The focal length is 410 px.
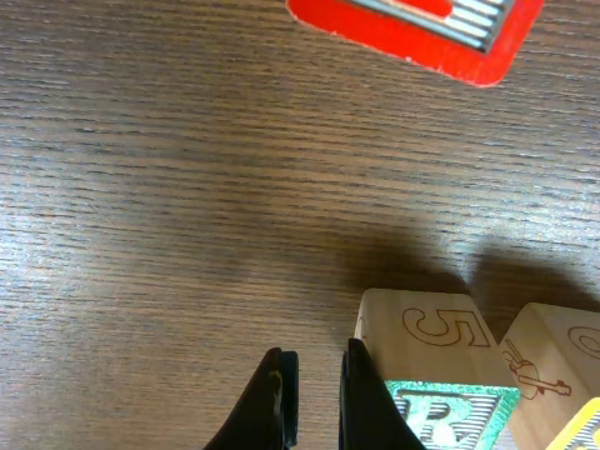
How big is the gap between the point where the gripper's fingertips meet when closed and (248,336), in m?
0.029

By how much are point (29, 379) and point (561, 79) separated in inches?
6.70

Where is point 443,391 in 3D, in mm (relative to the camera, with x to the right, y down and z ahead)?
(30, 34, 83)

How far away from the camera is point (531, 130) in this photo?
87 mm

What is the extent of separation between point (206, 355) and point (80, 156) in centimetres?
6.7

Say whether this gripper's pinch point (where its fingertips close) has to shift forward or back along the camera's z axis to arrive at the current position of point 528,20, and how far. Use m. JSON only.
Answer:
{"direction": "back", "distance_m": 0.045}

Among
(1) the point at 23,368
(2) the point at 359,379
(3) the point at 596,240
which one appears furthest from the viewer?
(1) the point at 23,368

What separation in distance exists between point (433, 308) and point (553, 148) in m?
0.046

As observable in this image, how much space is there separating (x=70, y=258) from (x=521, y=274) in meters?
0.119

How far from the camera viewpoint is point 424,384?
0.082m

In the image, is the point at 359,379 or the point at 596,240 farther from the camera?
the point at 596,240

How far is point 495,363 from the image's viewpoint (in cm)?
8.7

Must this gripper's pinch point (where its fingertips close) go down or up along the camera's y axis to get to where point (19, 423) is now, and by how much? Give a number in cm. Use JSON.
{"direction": "down", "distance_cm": 3.6}

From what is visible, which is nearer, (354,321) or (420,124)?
(420,124)

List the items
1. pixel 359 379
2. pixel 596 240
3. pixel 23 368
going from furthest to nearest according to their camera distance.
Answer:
pixel 23 368, pixel 596 240, pixel 359 379

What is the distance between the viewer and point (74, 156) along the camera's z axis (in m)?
0.093

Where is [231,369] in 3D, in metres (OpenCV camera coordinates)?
(-0.021, 0.045, 0.127)

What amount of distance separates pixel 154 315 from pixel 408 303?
0.071 meters

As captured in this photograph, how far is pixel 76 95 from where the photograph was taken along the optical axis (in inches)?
3.39

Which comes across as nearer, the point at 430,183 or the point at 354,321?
the point at 430,183

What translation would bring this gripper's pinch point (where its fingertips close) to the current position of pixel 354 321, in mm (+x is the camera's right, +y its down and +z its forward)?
(15, -6, 20)

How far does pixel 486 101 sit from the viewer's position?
84 millimetres

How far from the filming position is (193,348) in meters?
0.122

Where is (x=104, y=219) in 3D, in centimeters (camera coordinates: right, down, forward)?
(-4.9, -0.1, 10.1)

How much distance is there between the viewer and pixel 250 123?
8.8 cm

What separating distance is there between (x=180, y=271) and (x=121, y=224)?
1.9cm

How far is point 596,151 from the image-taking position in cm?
8.9
